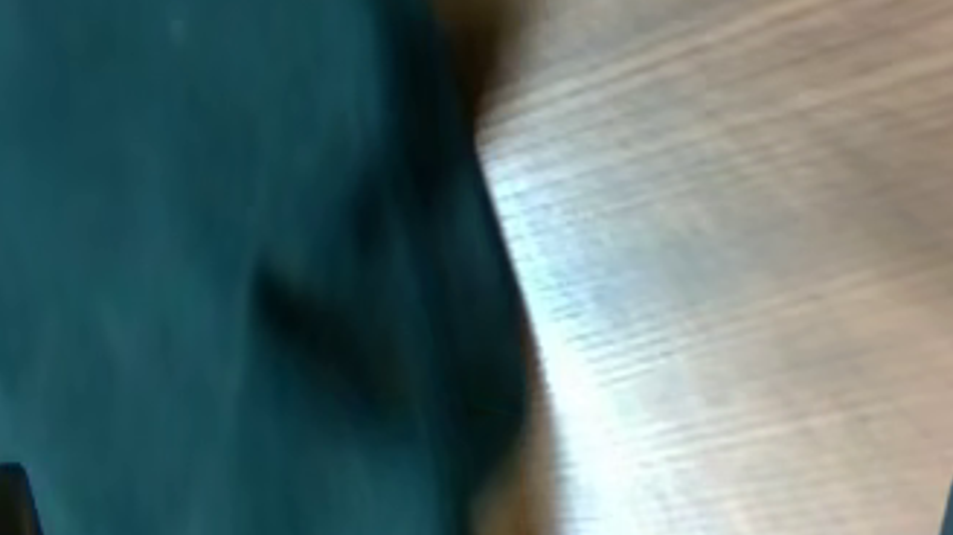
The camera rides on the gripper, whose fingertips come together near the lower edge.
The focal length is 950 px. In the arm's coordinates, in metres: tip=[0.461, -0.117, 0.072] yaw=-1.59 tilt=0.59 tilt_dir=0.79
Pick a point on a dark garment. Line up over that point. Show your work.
Dark garment: pixel (50, 216)
Going straight down, the gripper lands at: (713, 353)
Offset right in the image: about -0.177 m
Offset up in the image: about 0.018 m
Image right, in the arm's axes = (cos(yaw), sin(yaw)) = (cos(-1.59), sin(-1.59)) = (-0.019, -1.000)
Image up, in the arm's axes = (-sin(yaw), cos(yaw)) = (1.000, -0.019)
Move = offset right * image right + offset up * image up = -0.177 * (-0.019, -1.000) + 0.018 * (1.000, -0.019) = (0.021, 0.177) m
New position = tip + move = (0.461, -0.117) + (0.021, 0.177) = (0.482, 0.060) m
Distance to move = sqrt(0.021^2 + 0.177^2) = 0.178 m
Already lined up (within 0.02 m)? 0.178 >= 0.02, so no
